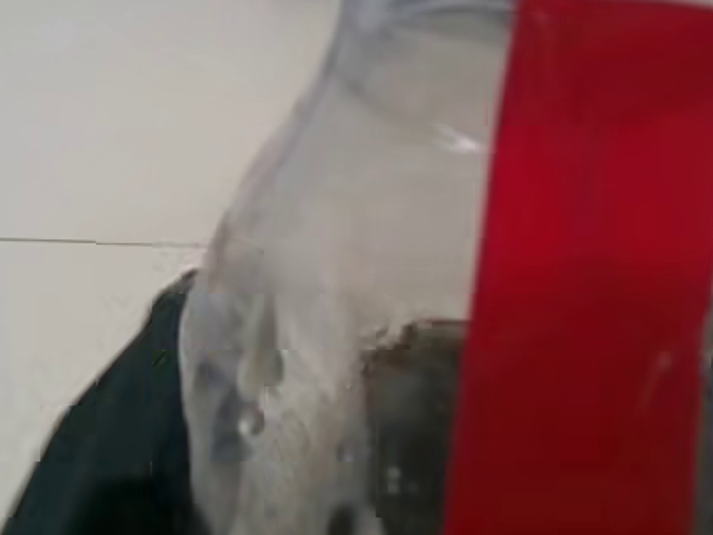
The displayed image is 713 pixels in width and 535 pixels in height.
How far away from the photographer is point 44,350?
0.186m

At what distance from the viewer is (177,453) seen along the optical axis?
65 millimetres

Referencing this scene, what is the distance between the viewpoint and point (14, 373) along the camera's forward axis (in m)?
0.180

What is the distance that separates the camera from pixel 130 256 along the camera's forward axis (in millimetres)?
214
